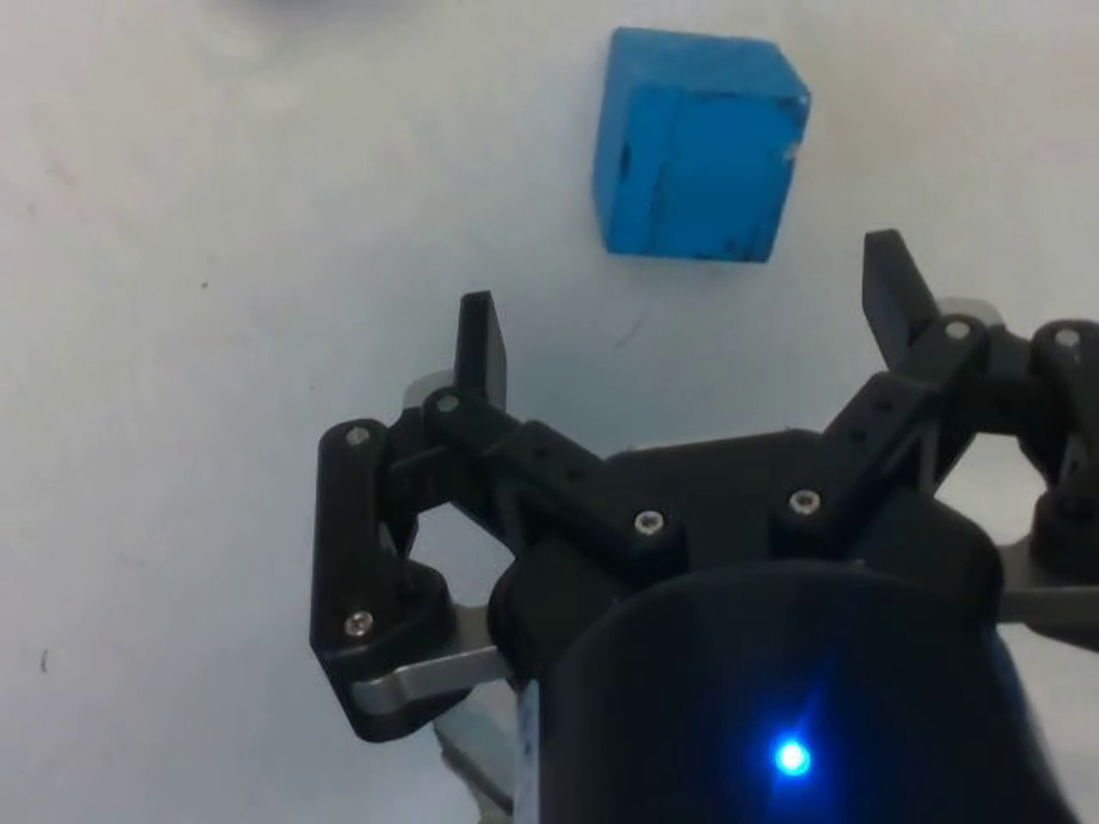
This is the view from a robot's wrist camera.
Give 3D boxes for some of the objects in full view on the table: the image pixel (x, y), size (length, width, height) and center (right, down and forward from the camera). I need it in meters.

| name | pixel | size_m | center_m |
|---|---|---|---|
| blue block | [701, 136] | [0.050, 0.050, 0.050] | [0.040, -0.080, 0.307] |

